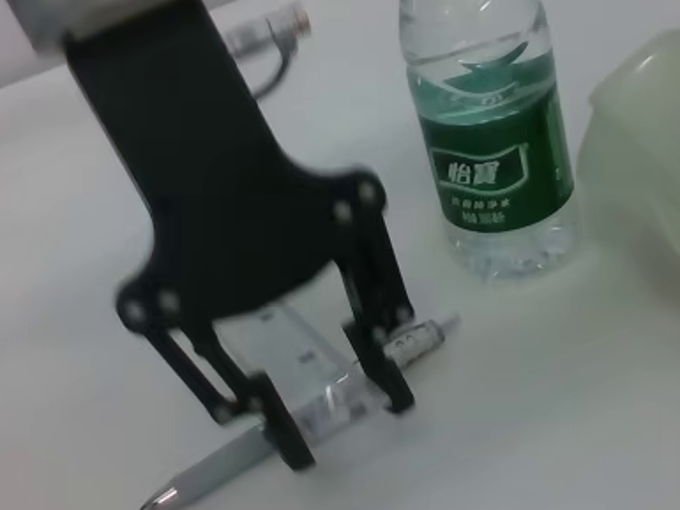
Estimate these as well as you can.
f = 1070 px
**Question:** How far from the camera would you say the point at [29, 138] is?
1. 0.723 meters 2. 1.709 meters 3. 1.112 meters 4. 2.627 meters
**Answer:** 1.

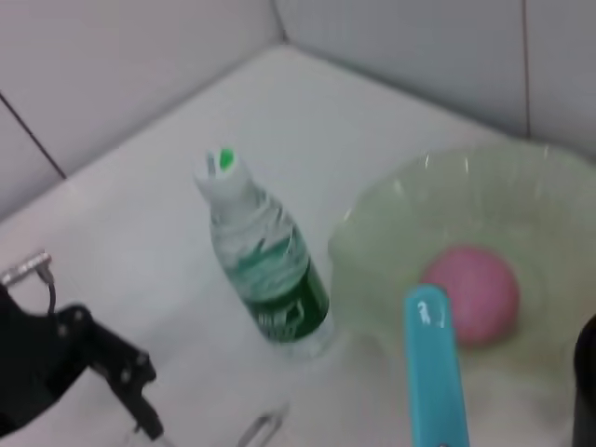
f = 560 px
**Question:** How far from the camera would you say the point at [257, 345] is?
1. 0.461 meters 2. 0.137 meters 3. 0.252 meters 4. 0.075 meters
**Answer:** 1.

